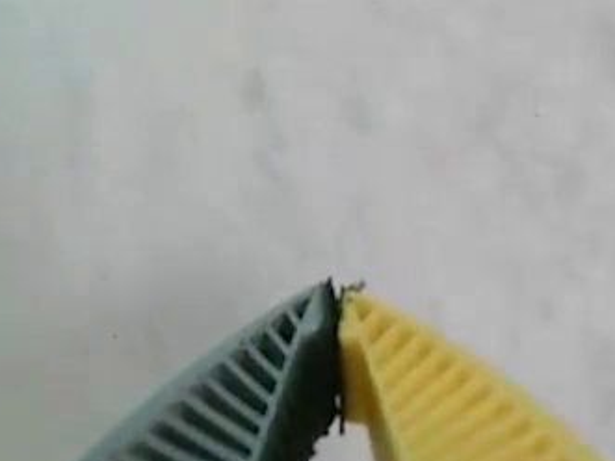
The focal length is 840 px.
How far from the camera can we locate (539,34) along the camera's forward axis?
181mm

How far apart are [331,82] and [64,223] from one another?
72 millimetres

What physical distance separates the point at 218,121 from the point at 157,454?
0.11 m

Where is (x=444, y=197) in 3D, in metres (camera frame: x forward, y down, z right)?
(0.176, -0.007, 0.029)

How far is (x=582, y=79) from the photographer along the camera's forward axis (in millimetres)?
175

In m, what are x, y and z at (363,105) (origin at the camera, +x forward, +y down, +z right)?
(0.188, -0.028, 0.012)

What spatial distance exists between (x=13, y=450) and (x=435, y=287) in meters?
0.10

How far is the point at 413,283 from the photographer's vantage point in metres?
0.17

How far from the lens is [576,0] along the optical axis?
0.18 metres

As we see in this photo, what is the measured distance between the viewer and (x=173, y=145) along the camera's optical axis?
20.2 cm

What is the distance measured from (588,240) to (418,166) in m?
0.04

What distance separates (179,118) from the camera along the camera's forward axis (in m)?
0.20

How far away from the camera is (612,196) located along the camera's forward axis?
6.52 inches

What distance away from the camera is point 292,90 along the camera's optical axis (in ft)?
0.64

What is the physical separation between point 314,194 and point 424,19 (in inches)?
1.90

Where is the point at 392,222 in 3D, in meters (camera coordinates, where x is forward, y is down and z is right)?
(0.178, -0.002, 0.018)

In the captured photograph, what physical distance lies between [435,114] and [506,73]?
0.71 inches

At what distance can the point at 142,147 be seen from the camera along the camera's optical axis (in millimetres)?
205
